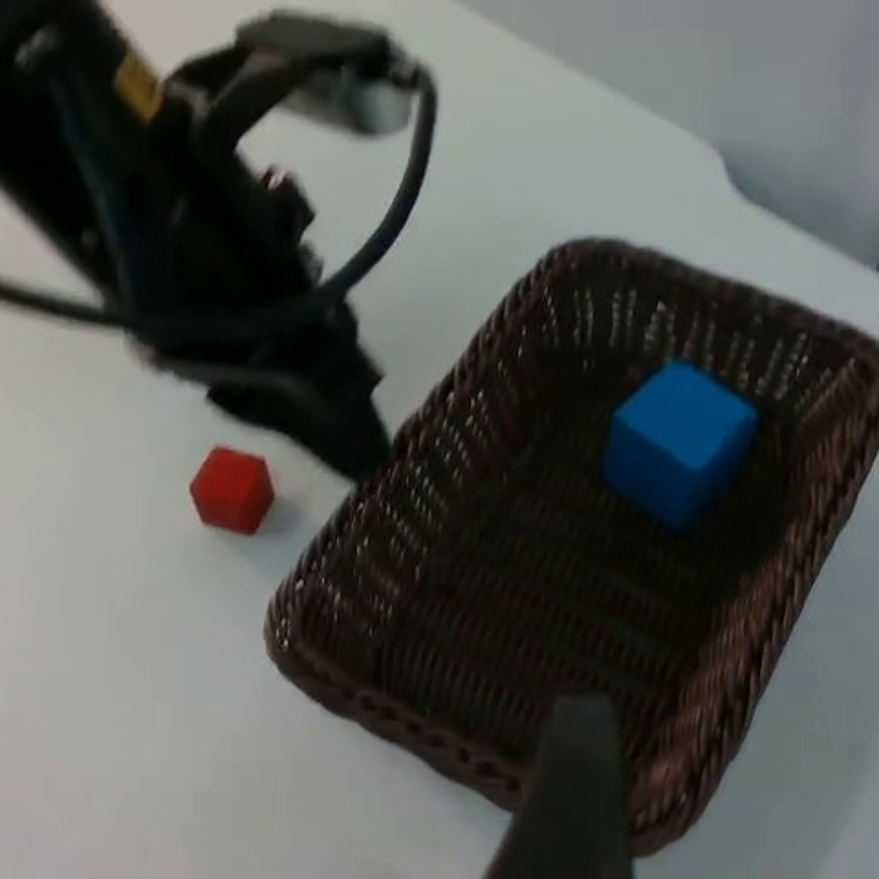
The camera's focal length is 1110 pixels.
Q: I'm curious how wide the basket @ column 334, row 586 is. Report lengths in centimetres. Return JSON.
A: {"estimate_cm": 19.4}
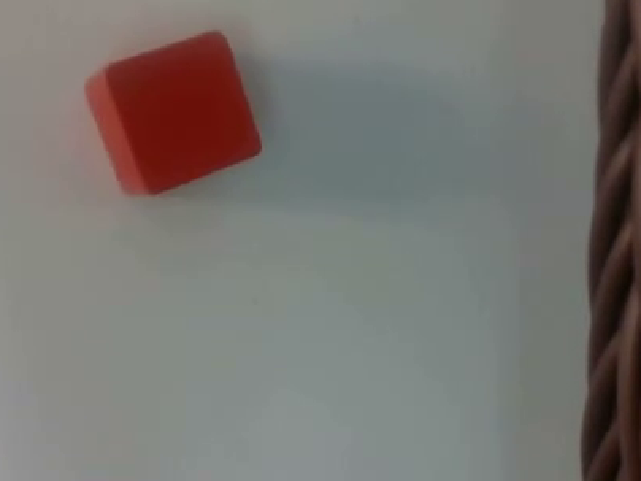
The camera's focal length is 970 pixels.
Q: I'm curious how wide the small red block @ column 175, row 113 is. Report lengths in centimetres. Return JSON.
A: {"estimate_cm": 3.6}
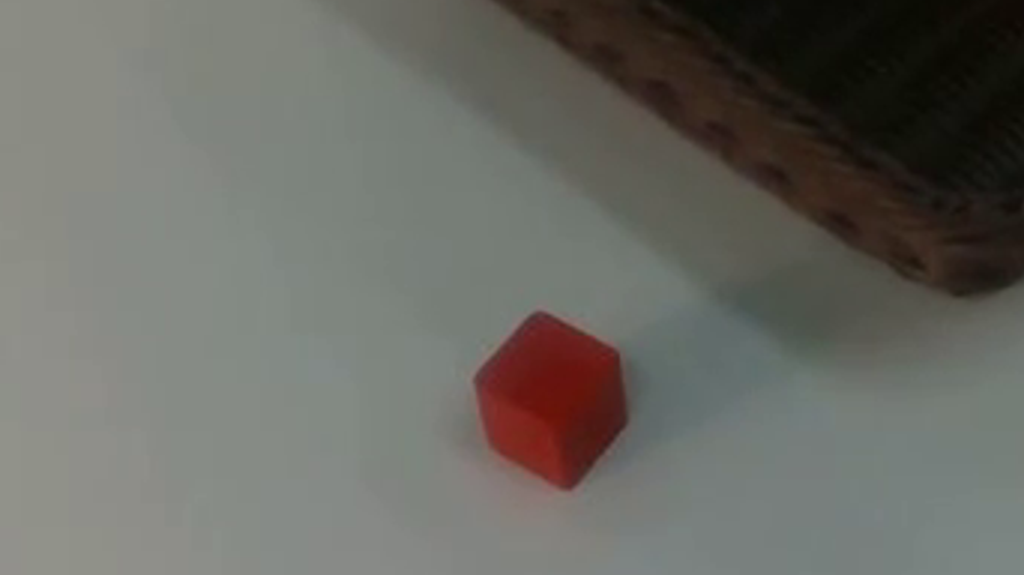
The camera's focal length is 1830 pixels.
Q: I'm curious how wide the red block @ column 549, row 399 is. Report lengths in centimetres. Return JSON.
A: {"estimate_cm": 4.1}
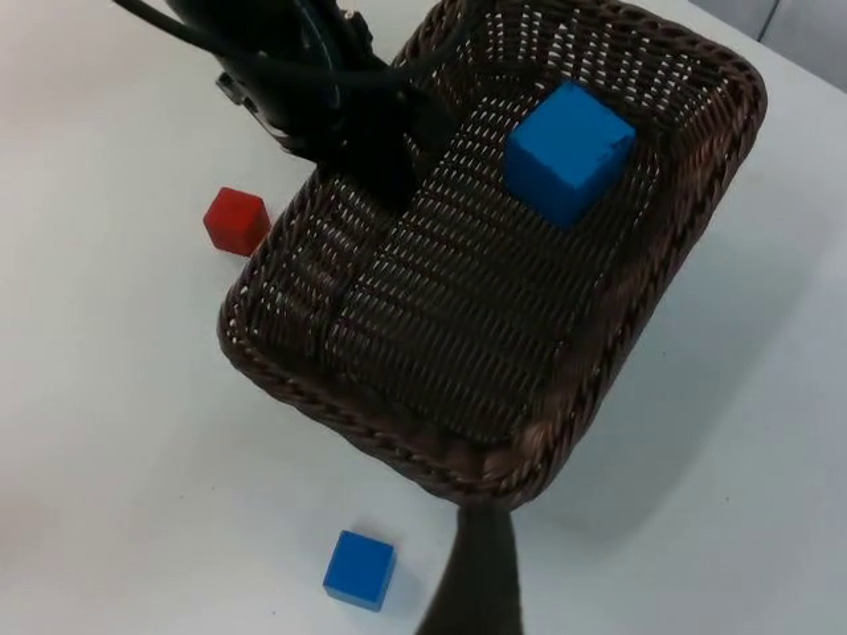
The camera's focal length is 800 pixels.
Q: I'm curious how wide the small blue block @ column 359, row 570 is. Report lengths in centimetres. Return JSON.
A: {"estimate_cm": 3.2}
